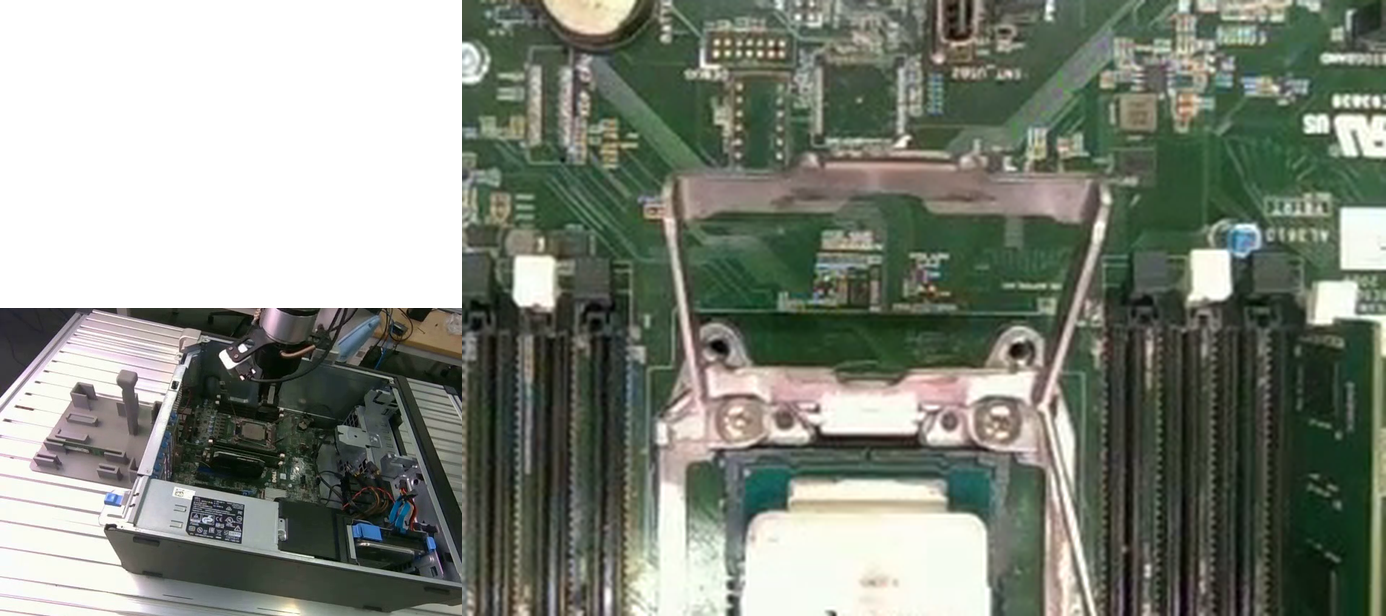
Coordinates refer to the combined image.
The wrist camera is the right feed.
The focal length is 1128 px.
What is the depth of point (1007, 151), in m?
0.209
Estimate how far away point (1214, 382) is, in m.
0.206
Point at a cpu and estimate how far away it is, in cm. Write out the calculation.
Position in the image: (851, 580)
Opposite edges: (740, 607), (992, 596)
Size in pixels = sqrt((992 - 740)^2 + (607 - 596)^2) = 252 px
Actual size: about 4.5 cm
Depth = focal length * actual size / size in pixels = 1128 * 4.5 / 252 = 20.1 cm
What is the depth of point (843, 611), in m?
0.191
